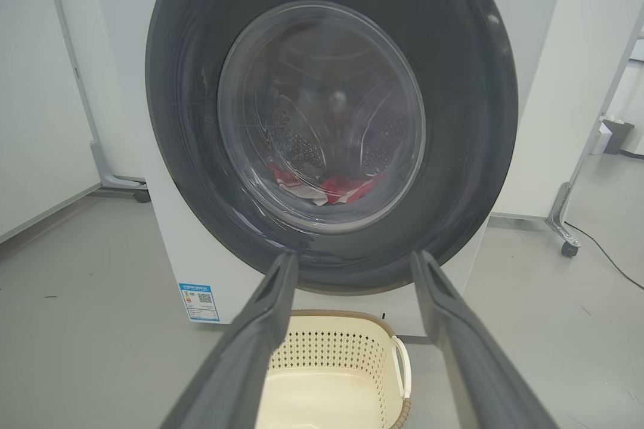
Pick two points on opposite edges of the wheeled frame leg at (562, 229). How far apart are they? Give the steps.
Actual span ≈ 22.0 cm
Edges: (556, 196), (567, 256)
Span in pixels = √((567 − 556)² + (256 − 196)²) = 61 px
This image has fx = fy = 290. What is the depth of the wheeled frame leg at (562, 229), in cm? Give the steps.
Distance = focal length × actual span / span in pixels = 290 × 22.0 / 61 = 104.6 cm
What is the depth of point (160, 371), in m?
0.526
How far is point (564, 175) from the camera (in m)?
1.004
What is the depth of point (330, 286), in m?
0.417
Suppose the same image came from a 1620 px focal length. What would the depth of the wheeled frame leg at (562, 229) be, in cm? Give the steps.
Distance = focal length × actual span / span in pixels = 1620 × 22.0 / 61 = 584.3 cm
